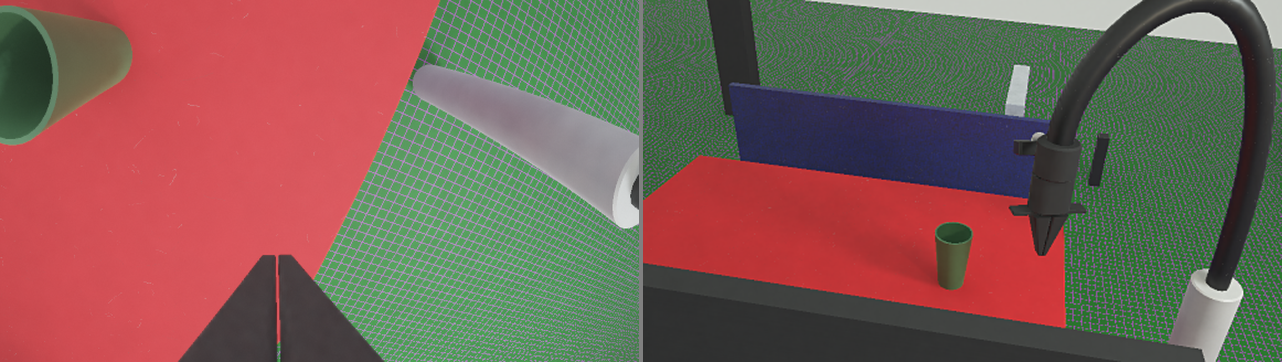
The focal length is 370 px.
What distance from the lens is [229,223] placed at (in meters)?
0.27

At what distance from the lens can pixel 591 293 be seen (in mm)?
1219

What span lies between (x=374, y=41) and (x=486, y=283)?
1108mm

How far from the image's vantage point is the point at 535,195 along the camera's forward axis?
39.68 inches

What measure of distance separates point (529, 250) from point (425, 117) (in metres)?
0.61

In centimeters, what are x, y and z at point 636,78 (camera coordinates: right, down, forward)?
(106.0, -32.4, 89.4)

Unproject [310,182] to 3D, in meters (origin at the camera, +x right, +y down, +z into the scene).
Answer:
(-0.006, 0.001, 0.265)

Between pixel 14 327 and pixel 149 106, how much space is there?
1.109 ft

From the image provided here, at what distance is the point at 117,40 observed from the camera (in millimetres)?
193

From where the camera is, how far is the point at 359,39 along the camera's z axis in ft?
0.76

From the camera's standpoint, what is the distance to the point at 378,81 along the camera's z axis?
242mm

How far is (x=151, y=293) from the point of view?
29.3 cm

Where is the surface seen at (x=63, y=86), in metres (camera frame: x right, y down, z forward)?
(-0.108, -0.041, 0.128)

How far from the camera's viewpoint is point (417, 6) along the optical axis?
224 mm

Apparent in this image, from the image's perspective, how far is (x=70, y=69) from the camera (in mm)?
133
